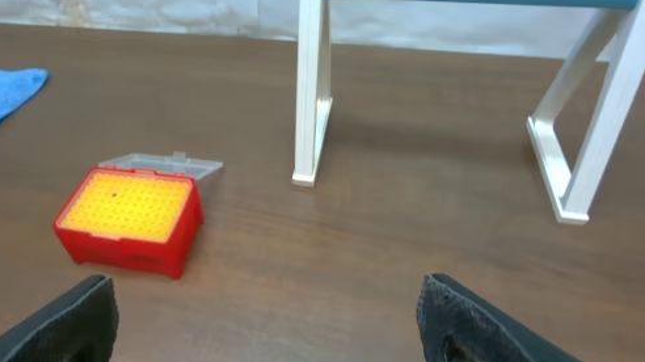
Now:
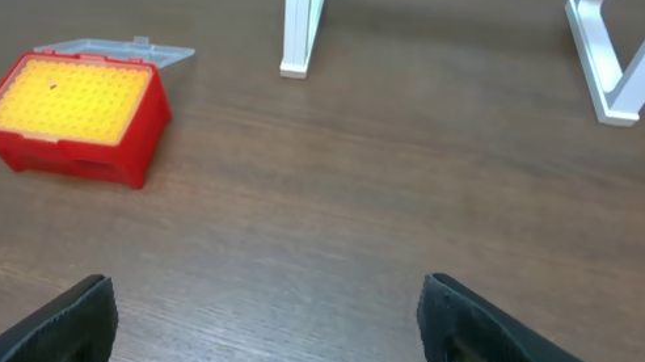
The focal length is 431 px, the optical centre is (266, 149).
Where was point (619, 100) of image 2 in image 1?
[570, 202]
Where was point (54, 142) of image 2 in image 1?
[116, 240]
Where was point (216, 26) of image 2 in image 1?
[240, 143]
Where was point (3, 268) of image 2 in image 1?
hidden
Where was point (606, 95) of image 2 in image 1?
[560, 198]
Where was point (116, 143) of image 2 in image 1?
[164, 241]
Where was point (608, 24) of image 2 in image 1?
[560, 139]
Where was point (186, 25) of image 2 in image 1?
[216, 142]
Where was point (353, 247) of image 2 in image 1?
[354, 329]
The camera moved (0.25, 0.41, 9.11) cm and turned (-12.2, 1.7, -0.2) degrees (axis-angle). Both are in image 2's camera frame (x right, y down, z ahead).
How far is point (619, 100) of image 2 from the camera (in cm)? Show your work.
In image 1: (570, 202)
Lens distortion: small
Corrected for the turn = (570, 202) rotated by (12.2, -1.7, 0.2) degrees = (550, 111)
Disparity in x = 550 − 619 = -69 px
Pixels from centre = 550 − 266 = 284 px
Depth = (focal length × move right − pixels from centre × move ahead) ÷ disparity = (431 × 0.25 − 284 × 9.11) ÷ (-69) = (107.75 − 2587.24) ÷ (-69) = -2479.49 ÷ (-69) = 35.9 cm
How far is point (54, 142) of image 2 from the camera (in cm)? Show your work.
In image 1: (116, 240)
Lens distortion: small
Corrected for the turn = (116, 240) rotated by (12.2, -1.7, 0.2) degrees = (105, 147)
Disparity in x = 105 − 54 = 51 px
Pixels from centre = 105 − 266 = -161 px
Depth = (focal length × move right − pixels from centre × move ahead) ÷ disparity = (431 × 0.25 − (-161) × 9.11) ÷ 51 = (107.75 − (-1466.71)) ÷ 51 = 1574.46 ÷ 51 = 30.9 cm
